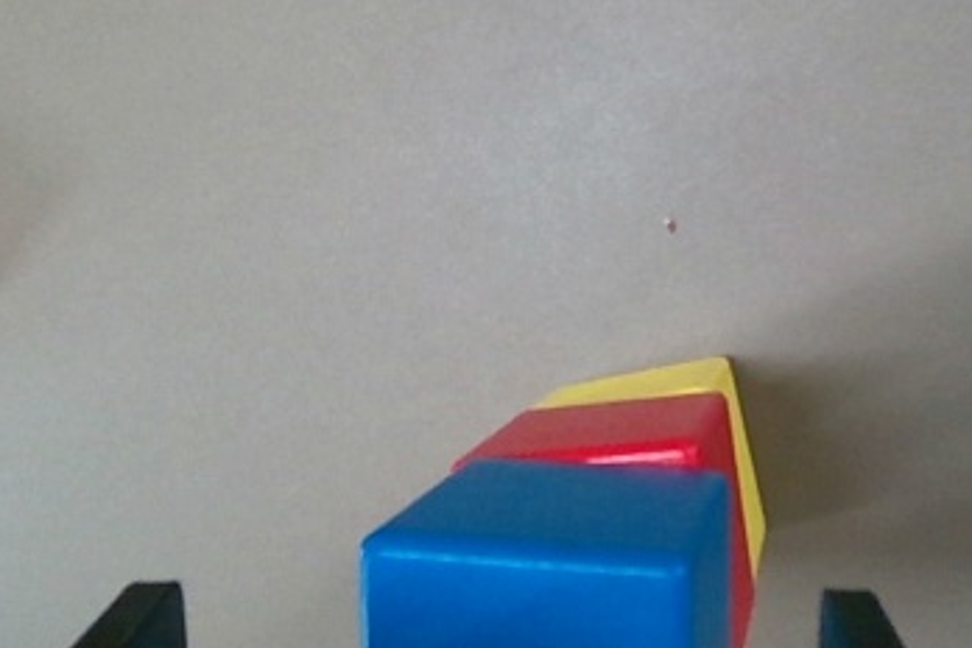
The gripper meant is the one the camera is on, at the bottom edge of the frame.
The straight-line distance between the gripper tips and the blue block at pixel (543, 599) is 14 mm.
